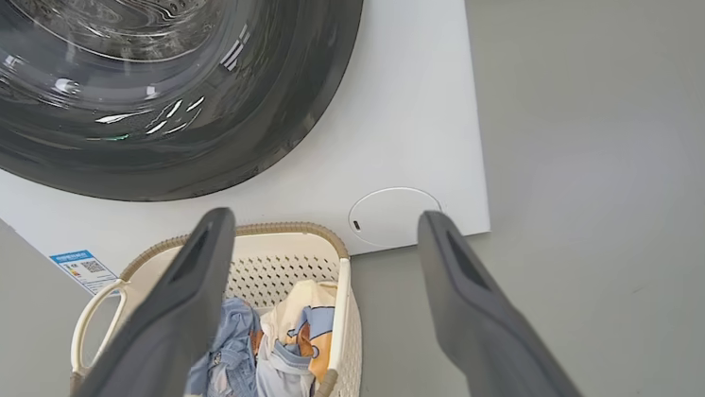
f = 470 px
Input: what is distance of the spot at x=680, y=48 to the camera
Give it in cm. Round it. Digits only.
Output: 71
Input: how much further back is the spot at x=522, y=121 compared to the spot at x=692, y=233
Give it in cm. Round it. Digits only.
Output: 18
Input: Does the spot at x=457, y=209 sit beyond the 100 centimetres mark from the camera? Yes or no?
Output: no
Input: Between the spot at x=522, y=121 and the spot at x=692, y=233, what's the distance (cm)? Round it. Digits only.
Output: 26
Input: how far away is the spot at x=631, y=22 from the camera in this shot
Give it in cm. Round it. Digits only.
Output: 78
Input: Kindly provide the distance between the spot at x=421, y=26 and the spot at x=470, y=116. Give it in cm. Round it. Digits only.
Output: 11
Input: Is the distance from the camera to the spot at x=470, y=116 greater than the distance to the spot at x=421, y=26? Yes or no?
Output: yes
